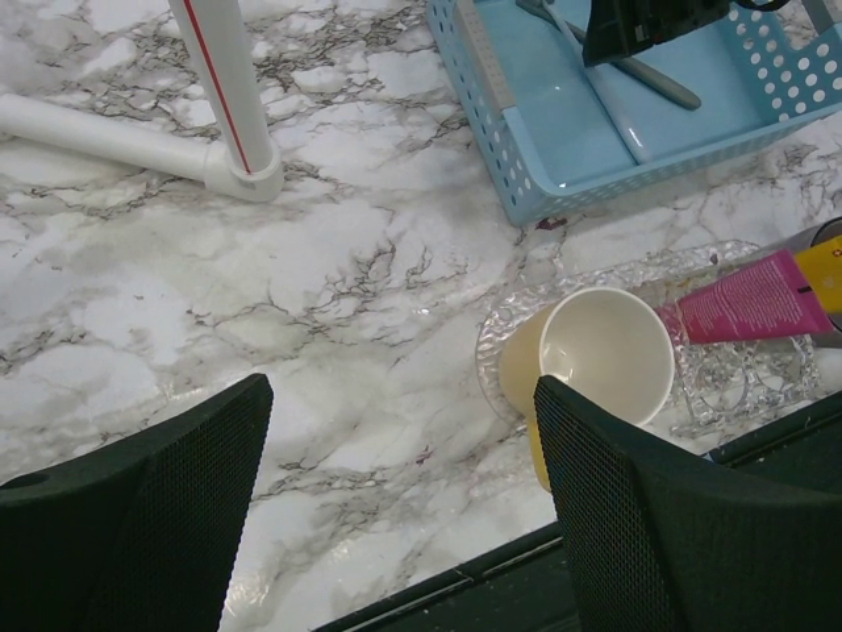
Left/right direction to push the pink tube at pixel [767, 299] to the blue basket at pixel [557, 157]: left.
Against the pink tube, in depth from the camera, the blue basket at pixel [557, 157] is farther.
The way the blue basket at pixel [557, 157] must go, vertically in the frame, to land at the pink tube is down.
